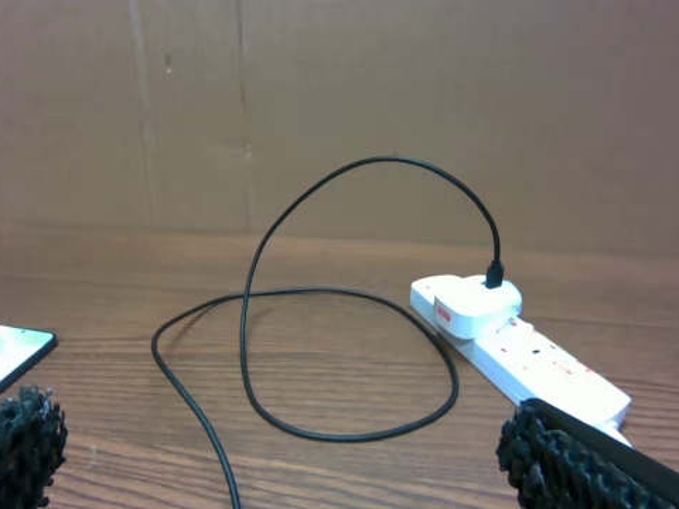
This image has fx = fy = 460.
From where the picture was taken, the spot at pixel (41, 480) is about 8.2 centimeters away.
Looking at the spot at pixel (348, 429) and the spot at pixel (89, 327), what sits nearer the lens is the spot at pixel (348, 429).
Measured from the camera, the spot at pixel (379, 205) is 62.0 centimeters away.
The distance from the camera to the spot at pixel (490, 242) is 62.9 centimeters.
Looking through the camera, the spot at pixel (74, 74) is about 57.6 centimeters away.
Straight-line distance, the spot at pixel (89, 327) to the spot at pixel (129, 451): 17.7 centimeters.
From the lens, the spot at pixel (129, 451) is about 30.2 centimeters away.
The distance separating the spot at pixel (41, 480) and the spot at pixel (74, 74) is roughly 64.4 centimeters.
